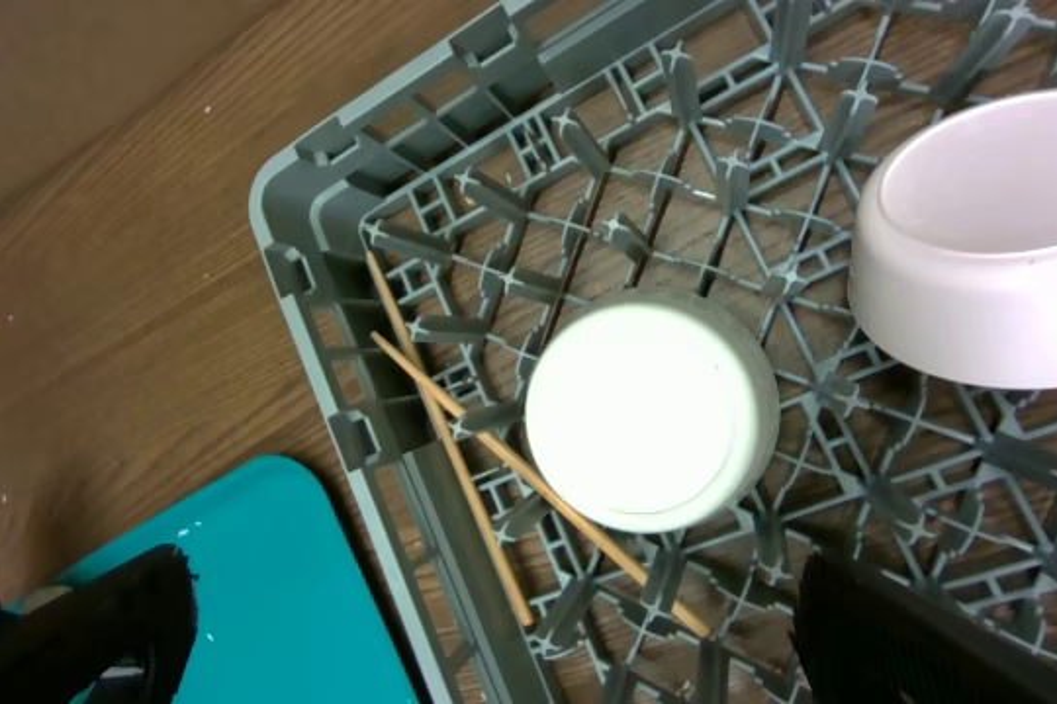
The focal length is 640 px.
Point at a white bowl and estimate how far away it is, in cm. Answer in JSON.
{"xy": [989, 247], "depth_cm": 20.7}
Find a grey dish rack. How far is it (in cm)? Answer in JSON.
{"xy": [623, 143], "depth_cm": 35.8}
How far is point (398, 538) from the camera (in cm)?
31.1
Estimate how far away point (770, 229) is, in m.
0.329
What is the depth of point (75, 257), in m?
0.529
